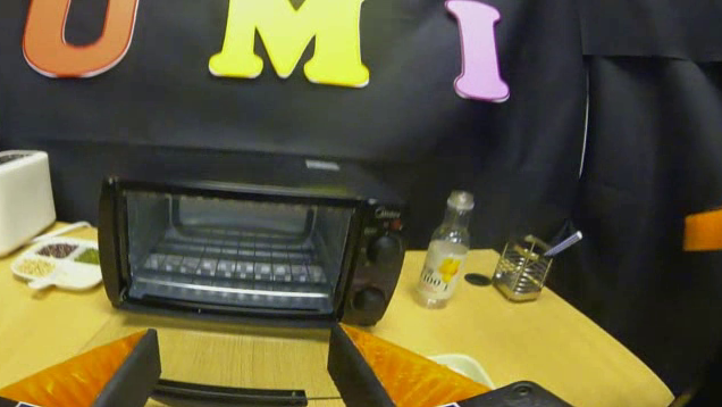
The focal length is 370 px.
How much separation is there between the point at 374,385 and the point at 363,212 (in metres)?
0.272

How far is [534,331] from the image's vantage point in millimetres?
466

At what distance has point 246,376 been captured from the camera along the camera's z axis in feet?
1.023

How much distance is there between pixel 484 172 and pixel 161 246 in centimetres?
71.6

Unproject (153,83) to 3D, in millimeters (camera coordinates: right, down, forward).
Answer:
(-382, -262, 570)

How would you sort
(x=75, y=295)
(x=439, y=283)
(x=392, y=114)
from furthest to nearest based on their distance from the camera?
(x=392, y=114)
(x=439, y=283)
(x=75, y=295)

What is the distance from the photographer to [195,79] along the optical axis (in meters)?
0.599

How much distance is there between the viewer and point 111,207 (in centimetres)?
29.9

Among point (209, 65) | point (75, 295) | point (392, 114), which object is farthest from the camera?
point (392, 114)

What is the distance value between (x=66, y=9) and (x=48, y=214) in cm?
49.3

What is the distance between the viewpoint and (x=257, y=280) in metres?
0.431

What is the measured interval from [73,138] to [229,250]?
1.415 feet

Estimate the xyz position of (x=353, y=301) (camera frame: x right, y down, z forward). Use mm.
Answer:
(-4, 126, 401)

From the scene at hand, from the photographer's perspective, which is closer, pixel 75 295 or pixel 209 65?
pixel 75 295

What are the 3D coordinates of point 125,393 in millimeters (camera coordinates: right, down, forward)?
(-69, 74, 84)

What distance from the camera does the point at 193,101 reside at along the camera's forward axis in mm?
606

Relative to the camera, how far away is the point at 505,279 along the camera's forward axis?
0.567 metres

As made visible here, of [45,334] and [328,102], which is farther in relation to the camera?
[328,102]

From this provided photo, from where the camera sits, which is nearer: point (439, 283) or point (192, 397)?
point (192, 397)

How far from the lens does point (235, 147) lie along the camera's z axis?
654 mm

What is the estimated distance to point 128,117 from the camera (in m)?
0.565

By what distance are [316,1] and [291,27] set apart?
0.310ft

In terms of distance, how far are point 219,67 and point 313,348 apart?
582 mm
